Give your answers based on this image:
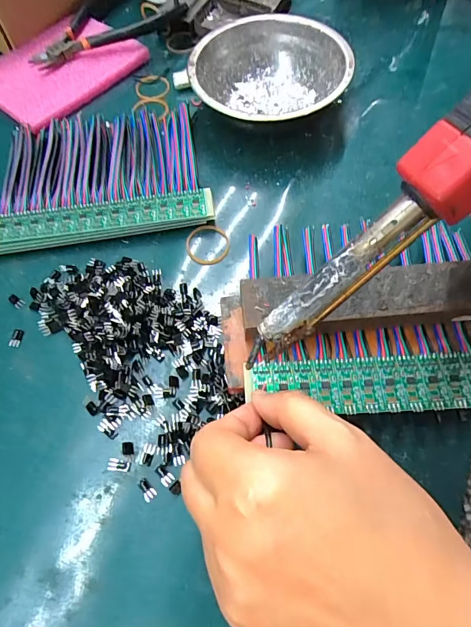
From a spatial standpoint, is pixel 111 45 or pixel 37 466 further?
pixel 111 45

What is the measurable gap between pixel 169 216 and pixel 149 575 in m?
0.223

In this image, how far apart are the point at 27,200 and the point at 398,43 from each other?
1.214ft

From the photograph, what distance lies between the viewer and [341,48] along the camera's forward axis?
321 mm

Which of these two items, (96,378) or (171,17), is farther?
(171,17)

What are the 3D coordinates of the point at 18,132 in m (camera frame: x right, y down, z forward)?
(-0.189, -0.157, 0.339)

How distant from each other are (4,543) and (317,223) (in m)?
0.283

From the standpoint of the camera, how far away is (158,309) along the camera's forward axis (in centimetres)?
25.7

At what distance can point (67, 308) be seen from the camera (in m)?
0.259

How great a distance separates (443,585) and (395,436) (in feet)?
0.348

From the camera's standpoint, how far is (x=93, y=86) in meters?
0.364

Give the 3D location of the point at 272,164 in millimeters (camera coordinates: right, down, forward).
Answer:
(30, -121, 323)

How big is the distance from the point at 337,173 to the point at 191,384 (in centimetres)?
20.2

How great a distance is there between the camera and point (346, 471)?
14.3cm

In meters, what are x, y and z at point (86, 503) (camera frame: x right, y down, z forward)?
(-0.083, 0.106, 0.213)

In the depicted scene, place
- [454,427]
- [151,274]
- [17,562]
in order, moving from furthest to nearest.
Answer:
[151,274] > [454,427] > [17,562]

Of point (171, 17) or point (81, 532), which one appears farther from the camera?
point (171, 17)

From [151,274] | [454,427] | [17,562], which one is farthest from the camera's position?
[151,274]

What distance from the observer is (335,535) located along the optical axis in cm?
12.7

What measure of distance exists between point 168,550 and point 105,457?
61mm

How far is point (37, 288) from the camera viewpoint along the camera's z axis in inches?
10.75

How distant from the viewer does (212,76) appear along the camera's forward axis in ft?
1.142

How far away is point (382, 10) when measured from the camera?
0.414 meters
